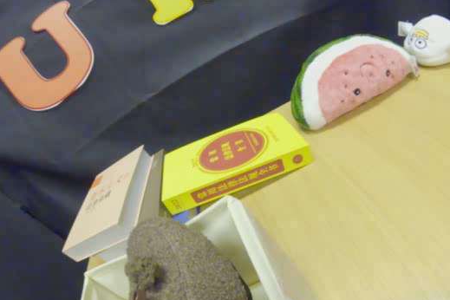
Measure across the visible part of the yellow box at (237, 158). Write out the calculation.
Actual size ~ 26.7 cm
Edges: (162, 186), (299, 135)
Apparent size = sqrt((299 - 162)**2 + (186 - 135)**2) = 146 px
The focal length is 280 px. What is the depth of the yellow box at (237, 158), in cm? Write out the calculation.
Depth = focal length * actual size / apparent size = 280 * 26.7 / 146 = 51.2 cm
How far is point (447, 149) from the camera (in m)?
0.34
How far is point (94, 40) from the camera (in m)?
0.58
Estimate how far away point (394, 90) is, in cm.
51.3
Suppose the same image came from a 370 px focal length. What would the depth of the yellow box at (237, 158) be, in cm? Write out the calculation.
Depth = focal length * actual size / apparent size = 370 * 26.7 / 146 = 67.7 cm
